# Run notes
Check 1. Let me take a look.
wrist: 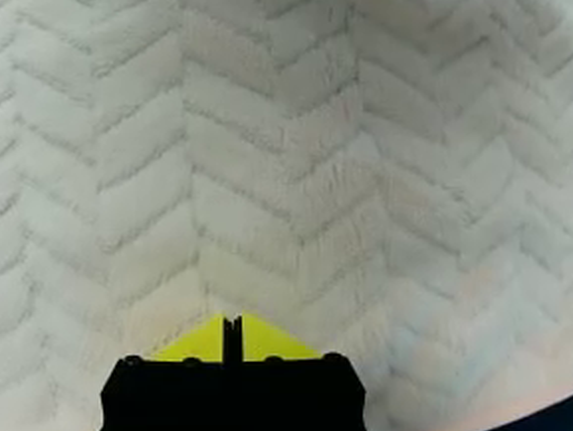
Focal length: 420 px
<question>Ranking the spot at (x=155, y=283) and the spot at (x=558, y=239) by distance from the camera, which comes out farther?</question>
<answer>The spot at (x=558, y=239).</answer>
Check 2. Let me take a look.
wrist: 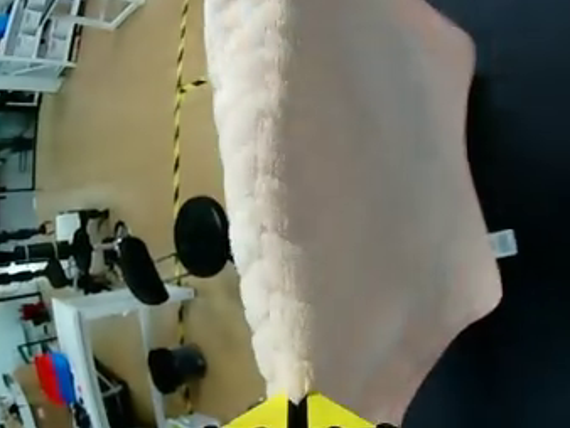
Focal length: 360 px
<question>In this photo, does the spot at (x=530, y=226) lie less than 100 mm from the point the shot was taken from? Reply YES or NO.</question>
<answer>NO.</answer>
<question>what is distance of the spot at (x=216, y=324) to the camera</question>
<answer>Approx. 1666 mm.</answer>
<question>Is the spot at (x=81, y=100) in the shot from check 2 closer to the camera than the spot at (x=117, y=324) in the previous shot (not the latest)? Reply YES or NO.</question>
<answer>NO.</answer>
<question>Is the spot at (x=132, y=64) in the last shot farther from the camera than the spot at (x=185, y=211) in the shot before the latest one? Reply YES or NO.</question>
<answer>YES.</answer>
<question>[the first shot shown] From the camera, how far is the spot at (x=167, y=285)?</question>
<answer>Approx. 109 mm.</answer>
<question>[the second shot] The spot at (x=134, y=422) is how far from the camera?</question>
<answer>Approx. 2215 mm.</answer>
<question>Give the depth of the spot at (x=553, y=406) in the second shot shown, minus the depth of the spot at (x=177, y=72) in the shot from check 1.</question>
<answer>189 mm.</answer>
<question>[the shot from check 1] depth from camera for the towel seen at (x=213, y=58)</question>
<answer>Approx. 110 mm.</answer>
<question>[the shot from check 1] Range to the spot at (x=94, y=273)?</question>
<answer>Approx. 105 mm.</answer>
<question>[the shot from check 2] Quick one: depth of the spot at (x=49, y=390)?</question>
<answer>Approx. 1257 mm.</answer>
